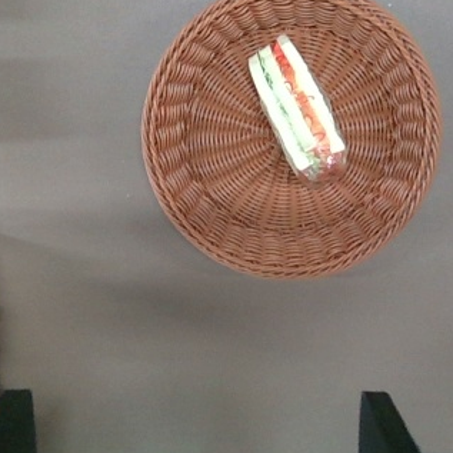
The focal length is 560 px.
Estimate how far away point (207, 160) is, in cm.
59.7
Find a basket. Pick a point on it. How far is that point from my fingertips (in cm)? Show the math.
Where the fingertips would meet: pixel (201, 399), depth ≈ 16.3 cm
Basket: pixel (196, 173), depth ≈ 59.9 cm
Ahead = object depth - fingertip depth = 59.9 - 16.3 = 43.6 cm
Right of the fingertips ≈ -3.7 cm
Down from the fingertips ≈ -10.4 cm
Distance = √(ahead² + right² + down²) = √(43.6² + (-3.7)² + (-10.4)²) = 45.0 cm
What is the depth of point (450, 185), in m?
0.603
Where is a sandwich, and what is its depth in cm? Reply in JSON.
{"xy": [296, 107], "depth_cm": 49.6}
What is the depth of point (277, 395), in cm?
67.4
